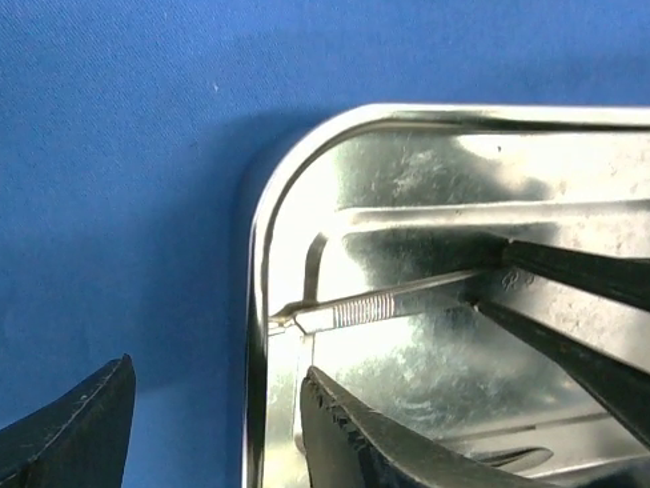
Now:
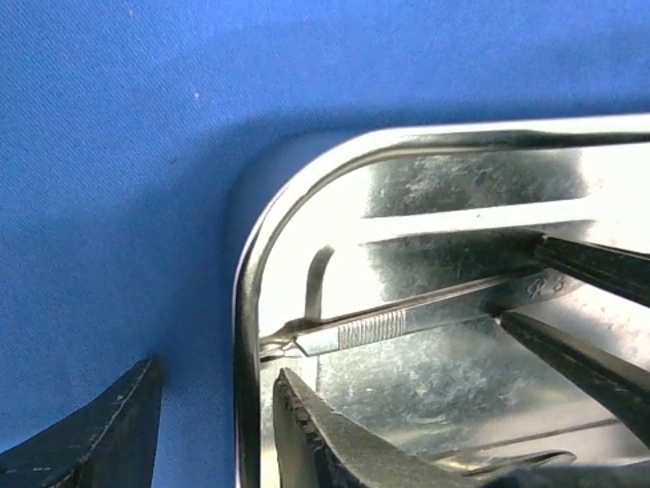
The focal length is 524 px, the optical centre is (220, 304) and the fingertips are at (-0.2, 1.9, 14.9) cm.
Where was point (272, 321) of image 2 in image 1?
[275, 302]
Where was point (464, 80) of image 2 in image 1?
[442, 89]
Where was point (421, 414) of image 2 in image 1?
[408, 399]
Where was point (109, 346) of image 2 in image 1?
[128, 314]
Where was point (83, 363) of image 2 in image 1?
[101, 330]
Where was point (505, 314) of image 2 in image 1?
[485, 302]
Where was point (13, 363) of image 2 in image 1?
[38, 327]
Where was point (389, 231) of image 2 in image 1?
[380, 218]
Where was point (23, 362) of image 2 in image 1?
[47, 325]
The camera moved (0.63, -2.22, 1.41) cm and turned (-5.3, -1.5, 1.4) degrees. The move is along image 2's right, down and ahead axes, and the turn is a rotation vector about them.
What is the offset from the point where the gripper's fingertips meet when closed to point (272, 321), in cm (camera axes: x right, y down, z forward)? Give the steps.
Same point in image 1: (275, 302)
Lens distortion: small
Corrected for the turn = (275, 302) rotated by (5.3, 1.5, -1.4) degrees = (289, 252)
Parallax in y = 252 - 321 = -69 px
Pixels from centre = 252 - 304 = -52 px
Depth = (focal length · move down - pixels from centre · move ahead) / parallax = (524 · (-2.22) - (-52) · 1.41) / (-69) = (-1163.28 - (-73.32)) / (-69) = -1089.96 / (-69) = 15.8 cm
Right of the camera = (x - centre x) · depth / focal length = (272 - 220) · 15.8 / 524 = 1.6 cm
Down from the camera = (y - centre y) · depth / focal length = (321 - 304) · 15.8 / 524 = 0.5 cm
From the fingertips = (right, down, depth) - fingertips = (1.6, 0.5, 15.8) - (-0.2, 1.9, 14.9) = (1.8, -1.4, 0.9) cm
Is that point where the fingertips would close? no
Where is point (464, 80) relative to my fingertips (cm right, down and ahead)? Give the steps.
Same point in image 1: (442, 89)
Lens distortion: small
Corrected for the turn = (442, 89) rotated by (5.3, 1.5, -1.4) degrees = (463, 21)
Parallax in y = 21 - 80 = -59 px
Pixels from centre = 21 - 304 = -283 px
Depth = (focal length · move down - pixels from centre · move ahead) / parallax = (524 · (-2.22) - (-283) · 1.41) / (-59) = (-1163.28 - (-399.03)) / (-59) = -764.25 / (-59) = 13.0 cm
Right of the camera = (x - centre x) · depth / focal length = (464 - 220) · 13.0 / 524 = 6.1 cm
Down from the camera = (y - centre y) · depth / focal length = (80 - 304) · 13.0 / 524 = -5.6 cm
From the fingertips = (right, down, depth) - fingertips = (6.1, -5.6, 13.0) - (-0.2, 1.9, 14.9) = (6.3, -7.5, -1.9) cm
Is that point where the fingertips would close? no
